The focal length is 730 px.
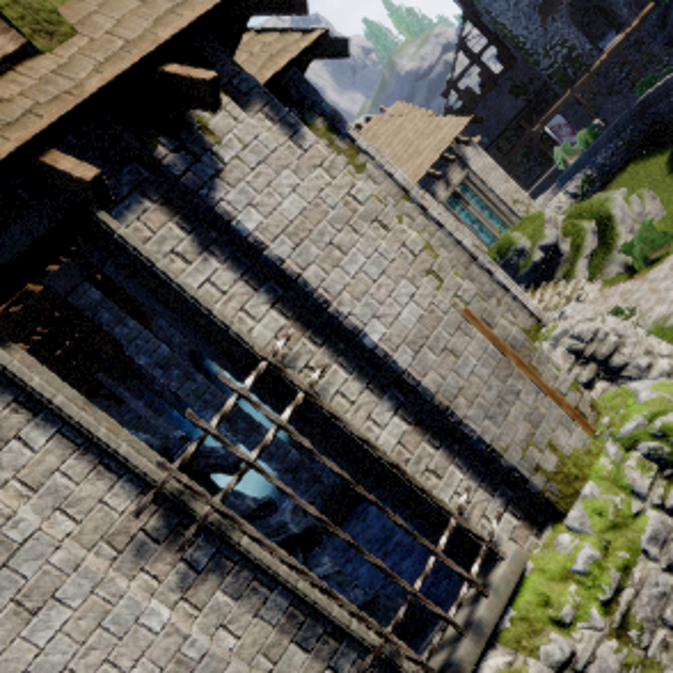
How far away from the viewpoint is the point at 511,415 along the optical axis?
721 cm

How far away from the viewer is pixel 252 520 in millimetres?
8470

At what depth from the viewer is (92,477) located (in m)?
5.80

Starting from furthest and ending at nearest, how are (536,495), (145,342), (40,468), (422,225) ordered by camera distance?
(145,342)
(422,225)
(536,495)
(40,468)

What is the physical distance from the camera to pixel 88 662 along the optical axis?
16.9 feet

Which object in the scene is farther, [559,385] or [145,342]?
[145,342]

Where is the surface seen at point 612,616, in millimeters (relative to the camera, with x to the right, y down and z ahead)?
(2660, 2706, 6539)

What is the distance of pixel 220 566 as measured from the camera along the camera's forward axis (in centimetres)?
591

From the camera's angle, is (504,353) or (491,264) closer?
(504,353)

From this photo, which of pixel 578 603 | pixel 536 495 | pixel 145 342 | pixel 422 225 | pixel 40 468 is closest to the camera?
pixel 40 468

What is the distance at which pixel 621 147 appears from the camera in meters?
34.9

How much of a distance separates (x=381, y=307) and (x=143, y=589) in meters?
3.21

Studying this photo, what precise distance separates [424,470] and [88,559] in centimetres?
301

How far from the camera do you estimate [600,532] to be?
6884mm

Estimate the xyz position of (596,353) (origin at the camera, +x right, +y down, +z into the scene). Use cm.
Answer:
(425, 30, 1142)

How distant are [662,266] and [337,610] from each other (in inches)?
785

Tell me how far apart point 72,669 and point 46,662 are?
17cm

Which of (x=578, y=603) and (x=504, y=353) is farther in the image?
(x=504, y=353)

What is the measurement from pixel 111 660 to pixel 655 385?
595 cm

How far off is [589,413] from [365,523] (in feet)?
21.1

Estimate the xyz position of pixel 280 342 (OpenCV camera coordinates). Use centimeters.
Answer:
(-45, 8, 654)

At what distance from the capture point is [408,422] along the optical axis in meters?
6.98

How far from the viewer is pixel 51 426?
582 cm
